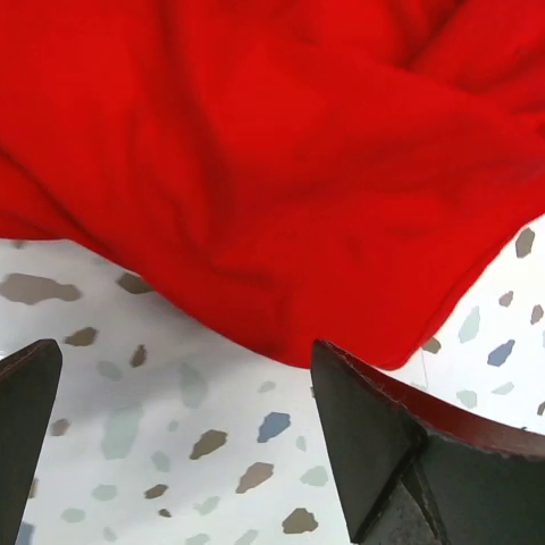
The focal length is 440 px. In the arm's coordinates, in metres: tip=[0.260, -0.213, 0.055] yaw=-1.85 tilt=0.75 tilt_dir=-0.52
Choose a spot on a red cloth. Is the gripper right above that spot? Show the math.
Red cloth: at (310, 167)
Where the gripper would land: (165, 322)
Offset right in the image ≈ 0.060 m
Offset up in the image ≈ 0.066 m
Image right, in the arm's axes = (cos(yaw), sin(yaw)) = (cos(-1.85), sin(-1.85)) = (-0.276, -0.961)
Image up, in the arm's axes = (-sin(yaw), cos(yaw)) = (0.961, -0.276)
Move = offset right × image right + offset up × image up = 0.060 × (-0.276, -0.961) + 0.066 × (0.961, -0.276) = (0.047, -0.076) m
New position = tip + move = (0.260, -0.213) + (0.047, -0.076) = (0.307, -0.289) m
Length of the move = √(0.047² + (-0.076)²) = 0.089 m
Lined up (within 0.02 m)? 0.089 ≥ 0.02, so no
